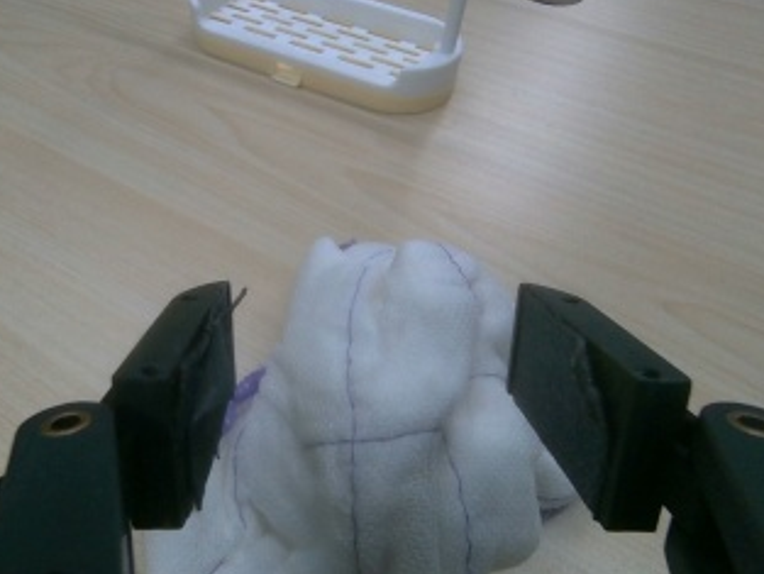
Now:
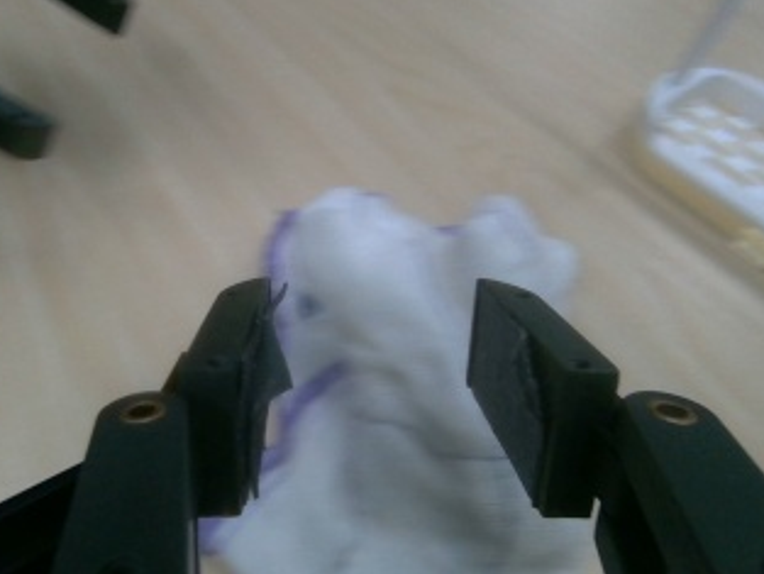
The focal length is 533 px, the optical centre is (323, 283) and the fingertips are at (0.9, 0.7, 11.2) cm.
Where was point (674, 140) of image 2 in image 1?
[221, 22]
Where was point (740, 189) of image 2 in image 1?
[270, 40]
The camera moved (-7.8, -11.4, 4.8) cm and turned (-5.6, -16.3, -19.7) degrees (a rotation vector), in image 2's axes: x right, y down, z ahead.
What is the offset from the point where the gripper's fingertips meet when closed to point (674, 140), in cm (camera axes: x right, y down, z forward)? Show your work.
Same point in image 1: (221, 22)
Lens distortion: small
With the camera's turn undone = (221, 22) rotated by (5.6, 16.3, 19.7) degrees = (479, -43)
Parallax in x = 479 − 674 = -195 px
Pixels from centre = 479 − 323 = 156 px
Depth = (focal length × move right − pixels from centre × move ahead) / parallax = (533 × (-7.8) − 156 × 4.8) / (-195) = (-4157.4 − 748.8) / (-195) = -4906.2 / (-195) = 25.2 cm
Right of the camera ≈ 16.8 cm
Down from the camera ≈ -6.8 cm
Offset = (right, down, depth) − fingertips = (16.8, -6.8, 25.2) − (0.9, 0.7, 11.2) = (15.9, -7.5, 14.0) cm
If I closed now, would that point be between the fingertips? no
